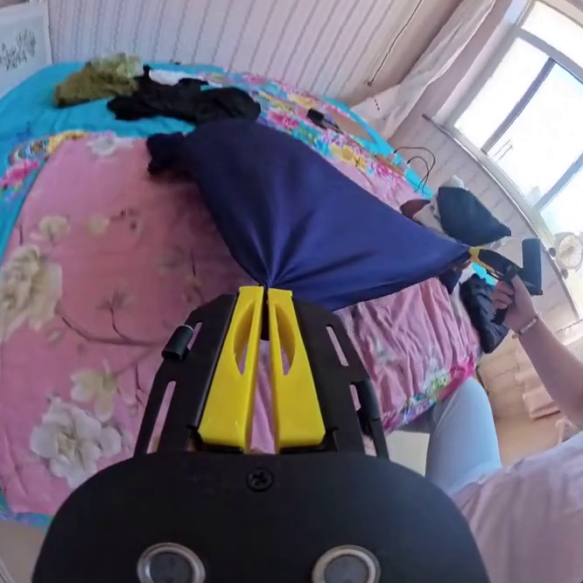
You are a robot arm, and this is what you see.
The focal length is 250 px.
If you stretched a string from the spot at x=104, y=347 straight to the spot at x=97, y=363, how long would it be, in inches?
1.0 inches
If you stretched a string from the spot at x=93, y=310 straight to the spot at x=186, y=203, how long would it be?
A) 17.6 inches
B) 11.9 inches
B
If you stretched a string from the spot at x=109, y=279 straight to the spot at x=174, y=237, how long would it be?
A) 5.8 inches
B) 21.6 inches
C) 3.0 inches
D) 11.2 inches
A
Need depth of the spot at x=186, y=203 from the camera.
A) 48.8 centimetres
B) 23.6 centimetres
A
